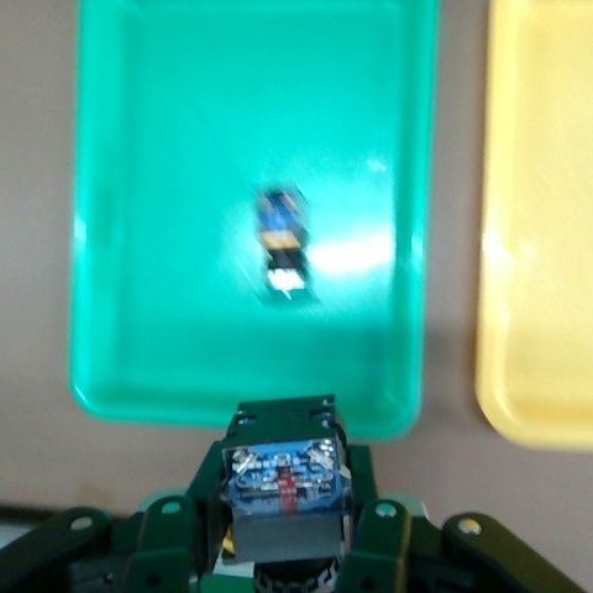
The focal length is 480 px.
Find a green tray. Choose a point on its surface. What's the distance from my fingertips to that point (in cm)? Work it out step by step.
Where the fingertips would meet: pixel (294, 472), depth ≈ 16.4 cm
Green tray: pixel (214, 101), depth ≈ 35.6 cm
Ahead = object depth − fingertip depth = 35.6 − 16.4 = 19.2 cm
Right of the fingertips ≈ -7.2 cm
Down from the fingertips ≈ -20.7 cm
Straight-line distance = √(ahead² + right² + down²) = √(19.2² + (-7.2)² + (-20.7)²) = 29.1 cm
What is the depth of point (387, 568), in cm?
8.9
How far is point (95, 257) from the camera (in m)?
0.351
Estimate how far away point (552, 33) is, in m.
0.334
